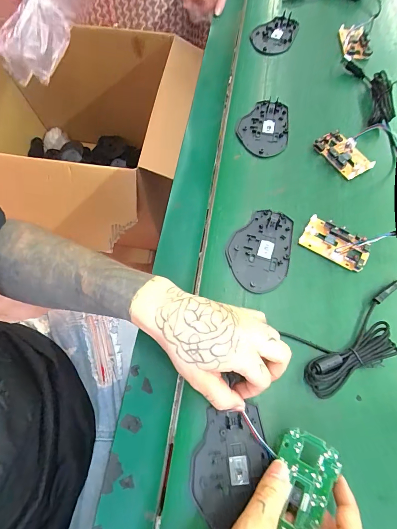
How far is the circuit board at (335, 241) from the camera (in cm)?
35.8
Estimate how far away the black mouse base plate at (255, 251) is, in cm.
35.8
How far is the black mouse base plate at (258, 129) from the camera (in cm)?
43.9
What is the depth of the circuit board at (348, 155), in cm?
41.6
